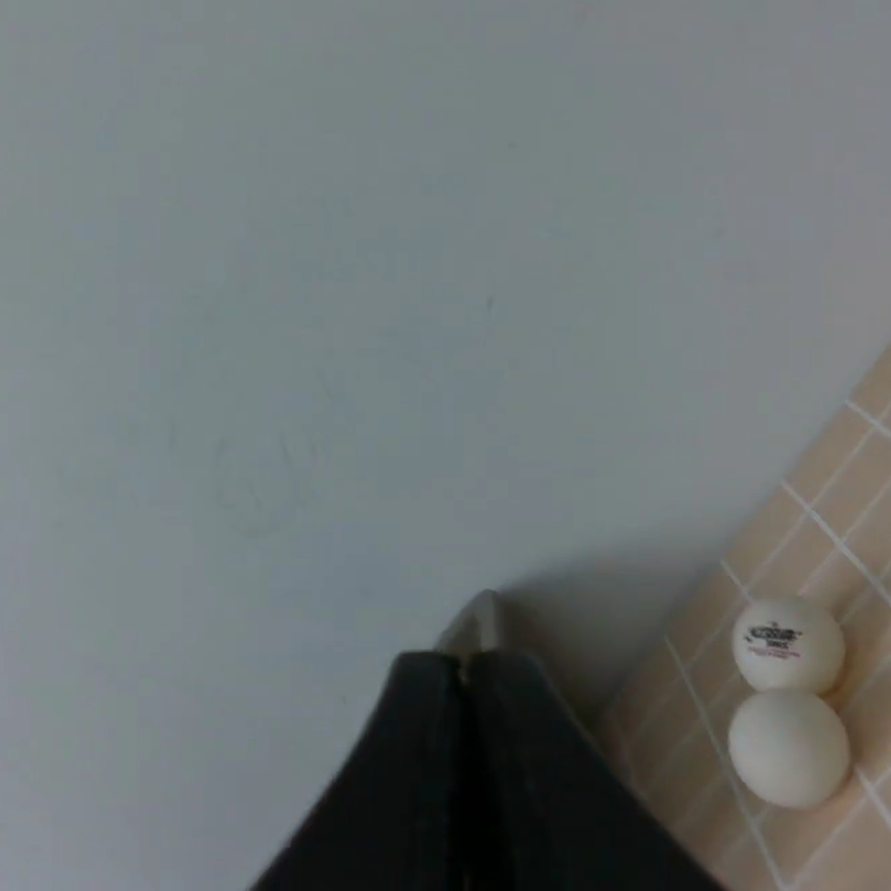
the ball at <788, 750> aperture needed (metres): 0.04
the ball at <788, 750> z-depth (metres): 0.42
